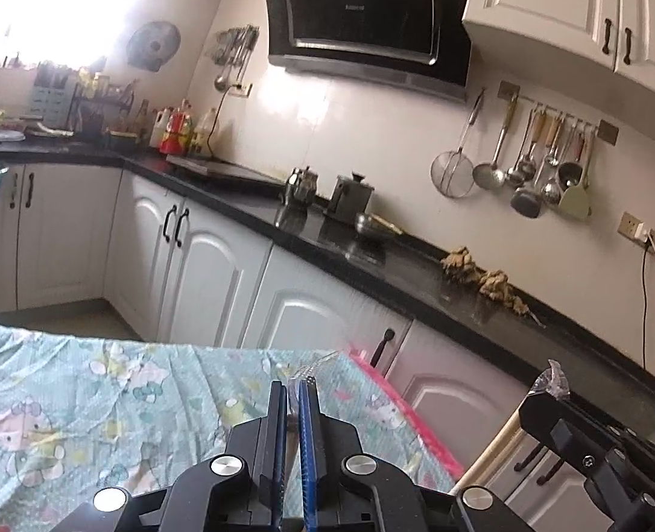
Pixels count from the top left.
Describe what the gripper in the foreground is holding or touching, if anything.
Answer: The gripper's jaws seem to be closed on a thin, clear plastic-like item.
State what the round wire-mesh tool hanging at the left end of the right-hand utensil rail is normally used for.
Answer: It is used for straining food or lifting it out of hot liquid.
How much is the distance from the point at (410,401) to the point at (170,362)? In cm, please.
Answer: Approximately 48.9cm.
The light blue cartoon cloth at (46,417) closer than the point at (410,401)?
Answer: yes
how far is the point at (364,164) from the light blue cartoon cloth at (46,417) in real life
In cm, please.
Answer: My estimate is 128.1cm.
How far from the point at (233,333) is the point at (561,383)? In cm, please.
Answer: About 95.4cm apart.
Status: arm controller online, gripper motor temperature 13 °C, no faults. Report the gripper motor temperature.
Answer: 13 °C
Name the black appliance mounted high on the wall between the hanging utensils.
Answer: A range hood
